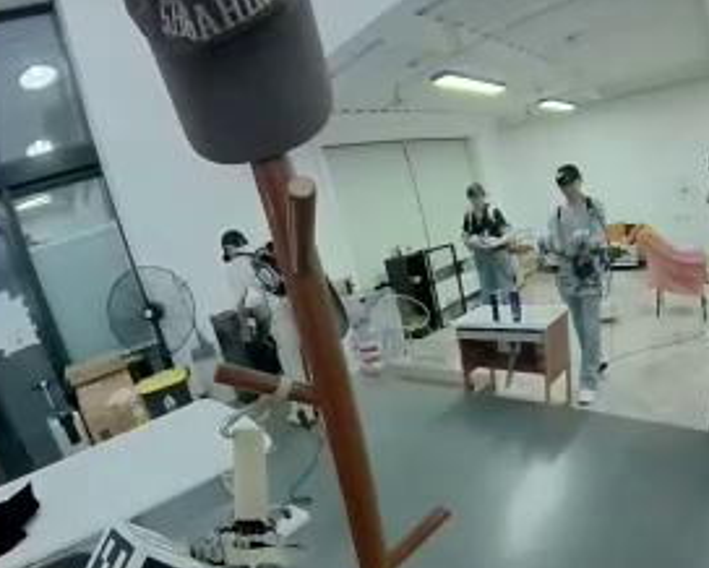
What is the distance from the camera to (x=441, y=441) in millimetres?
2046

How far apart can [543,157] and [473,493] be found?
624.0 centimetres

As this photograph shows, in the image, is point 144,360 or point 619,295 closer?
point 144,360

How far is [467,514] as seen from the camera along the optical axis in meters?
1.444

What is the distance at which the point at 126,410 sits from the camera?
2.400 m

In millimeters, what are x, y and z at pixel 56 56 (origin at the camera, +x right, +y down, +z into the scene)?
(-2681, -2415, 3027)

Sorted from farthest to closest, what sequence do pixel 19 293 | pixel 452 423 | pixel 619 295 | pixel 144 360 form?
pixel 619 295 > pixel 144 360 > pixel 19 293 > pixel 452 423

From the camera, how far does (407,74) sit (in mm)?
3786

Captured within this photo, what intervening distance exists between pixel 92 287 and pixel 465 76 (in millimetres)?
3820

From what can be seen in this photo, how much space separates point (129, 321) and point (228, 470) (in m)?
2.984

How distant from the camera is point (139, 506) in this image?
0.655 m

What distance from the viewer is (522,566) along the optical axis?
1121 millimetres

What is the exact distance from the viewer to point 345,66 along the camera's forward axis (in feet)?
10.054

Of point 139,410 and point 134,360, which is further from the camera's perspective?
point 134,360

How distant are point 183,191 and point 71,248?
1157 millimetres

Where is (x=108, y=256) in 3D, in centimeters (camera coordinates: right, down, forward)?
(-220.0, -34.2, 317.5)

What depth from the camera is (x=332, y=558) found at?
1296 millimetres

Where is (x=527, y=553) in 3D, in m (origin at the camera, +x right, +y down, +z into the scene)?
(0.666, 0.901, 1.172)

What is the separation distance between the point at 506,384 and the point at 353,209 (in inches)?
121.57

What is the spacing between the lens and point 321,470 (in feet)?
6.298

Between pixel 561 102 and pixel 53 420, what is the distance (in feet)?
22.234

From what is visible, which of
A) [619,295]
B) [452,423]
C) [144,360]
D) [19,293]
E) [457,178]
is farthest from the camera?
[457,178]

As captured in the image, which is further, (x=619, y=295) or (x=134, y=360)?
(x=619, y=295)
